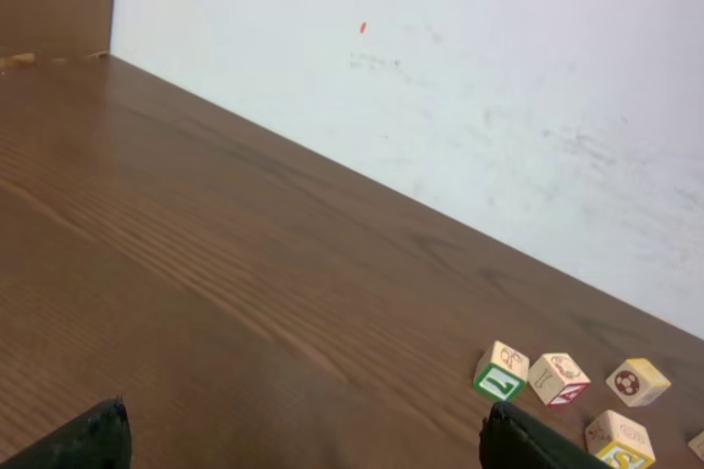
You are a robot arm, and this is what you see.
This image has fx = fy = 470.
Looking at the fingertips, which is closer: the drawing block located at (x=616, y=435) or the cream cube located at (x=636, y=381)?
The drawing block
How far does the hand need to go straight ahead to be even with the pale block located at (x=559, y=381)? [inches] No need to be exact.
8 inches
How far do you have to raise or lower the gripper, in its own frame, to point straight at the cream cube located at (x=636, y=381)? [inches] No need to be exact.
8 inches down
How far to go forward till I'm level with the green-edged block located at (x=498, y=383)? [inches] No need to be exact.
8 inches
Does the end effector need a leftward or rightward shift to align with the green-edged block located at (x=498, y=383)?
Right
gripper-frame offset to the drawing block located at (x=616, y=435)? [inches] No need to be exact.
9 inches right / 7 inches down / 7 inches forward
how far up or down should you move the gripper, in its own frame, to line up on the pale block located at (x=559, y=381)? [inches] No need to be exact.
7 inches down
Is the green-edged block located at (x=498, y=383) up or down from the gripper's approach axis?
Down
